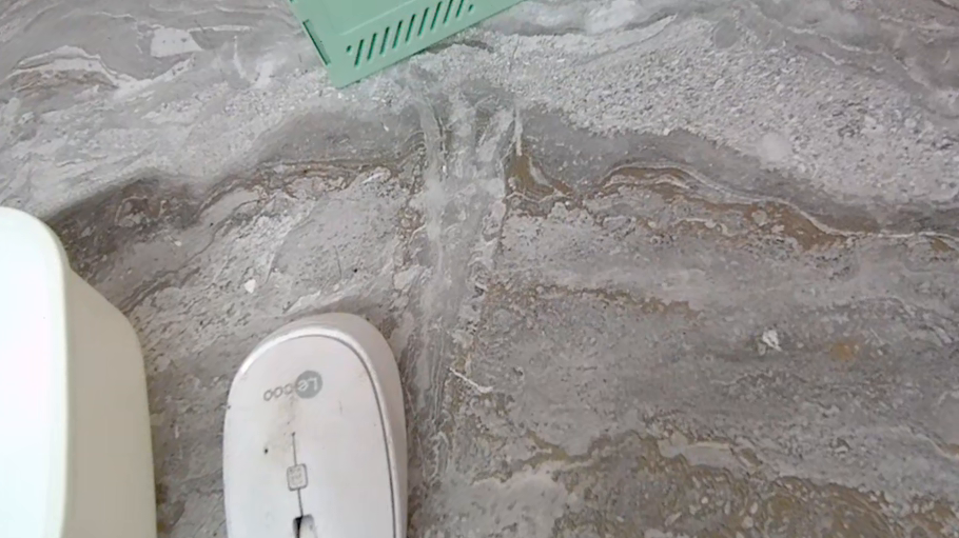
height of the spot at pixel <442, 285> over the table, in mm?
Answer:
approx. 0 mm
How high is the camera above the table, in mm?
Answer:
approx. 236 mm
